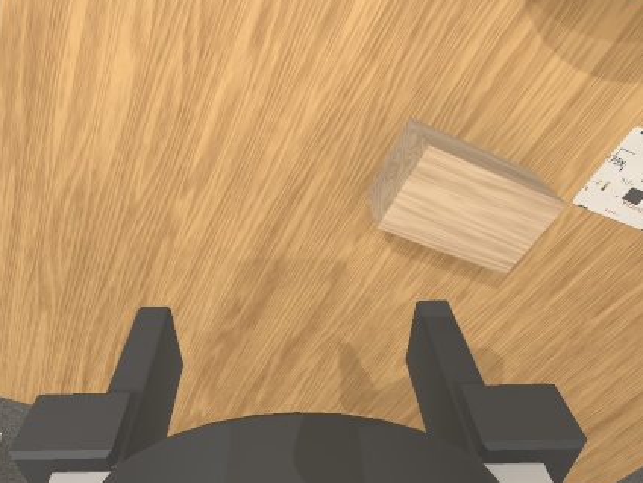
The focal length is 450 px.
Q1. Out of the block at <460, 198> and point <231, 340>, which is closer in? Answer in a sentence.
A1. From the camera's viewpoint, the closer of the block at <460, 198> and point <231, 340> is the block at <460, 198>.

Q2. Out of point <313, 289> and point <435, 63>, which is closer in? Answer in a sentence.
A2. From the camera's viewpoint, the closer of point <313, 289> and point <435, 63> is point <435, 63>.

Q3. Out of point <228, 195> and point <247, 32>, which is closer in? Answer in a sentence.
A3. From the camera's viewpoint, the closer of point <228, 195> and point <247, 32> is point <247, 32>.

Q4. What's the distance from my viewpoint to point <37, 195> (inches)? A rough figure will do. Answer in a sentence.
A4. From the lens, point <37, 195> is about 10 inches away.

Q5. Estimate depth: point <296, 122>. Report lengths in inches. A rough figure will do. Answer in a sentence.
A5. The distance between the camera and point <296, 122> comes out to 10 inches.

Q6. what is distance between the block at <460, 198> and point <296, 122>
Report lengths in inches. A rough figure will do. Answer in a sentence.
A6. The real-world distance between the block at <460, 198> and point <296, 122> is approximately 4 inches.

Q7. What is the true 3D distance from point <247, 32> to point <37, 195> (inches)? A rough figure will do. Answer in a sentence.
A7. In the real scene, point <247, 32> and point <37, 195> are separated by 6 inches, point to point.

